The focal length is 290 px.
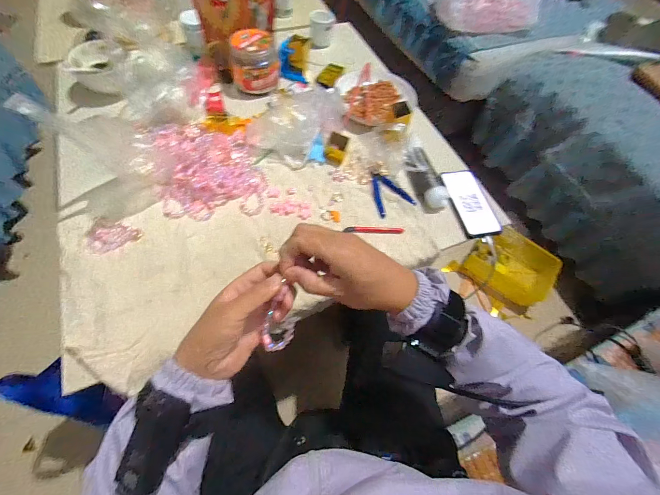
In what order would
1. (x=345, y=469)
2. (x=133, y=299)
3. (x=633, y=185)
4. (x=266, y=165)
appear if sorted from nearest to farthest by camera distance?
1. (x=345, y=469)
2. (x=133, y=299)
3. (x=266, y=165)
4. (x=633, y=185)

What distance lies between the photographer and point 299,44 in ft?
2.27

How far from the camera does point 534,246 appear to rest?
1.02m

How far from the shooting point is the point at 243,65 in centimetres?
66.5

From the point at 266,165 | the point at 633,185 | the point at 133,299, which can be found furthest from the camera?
the point at 633,185

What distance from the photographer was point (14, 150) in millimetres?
1054

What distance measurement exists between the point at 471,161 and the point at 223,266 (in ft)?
3.73

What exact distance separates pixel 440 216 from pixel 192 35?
725mm

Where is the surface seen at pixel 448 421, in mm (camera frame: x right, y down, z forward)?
(243, 357, 604)

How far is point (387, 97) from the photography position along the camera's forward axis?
2.336 ft

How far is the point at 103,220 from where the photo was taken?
0.52 meters

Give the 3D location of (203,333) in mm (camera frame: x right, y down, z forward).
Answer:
(-122, 83, 283)

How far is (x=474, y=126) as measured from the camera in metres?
1.19

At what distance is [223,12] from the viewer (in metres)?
0.66

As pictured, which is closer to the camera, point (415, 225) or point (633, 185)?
point (415, 225)

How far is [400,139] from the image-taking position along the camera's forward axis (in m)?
0.60

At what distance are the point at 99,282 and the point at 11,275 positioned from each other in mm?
840

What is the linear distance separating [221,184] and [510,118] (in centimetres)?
104.0

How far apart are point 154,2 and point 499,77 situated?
1.10m

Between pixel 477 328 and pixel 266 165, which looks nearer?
pixel 477 328

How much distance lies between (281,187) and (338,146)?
5.88 inches

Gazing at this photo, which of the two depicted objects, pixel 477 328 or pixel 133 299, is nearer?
pixel 477 328

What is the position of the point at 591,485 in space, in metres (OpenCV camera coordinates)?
(0.189, 0.172, 0.213)
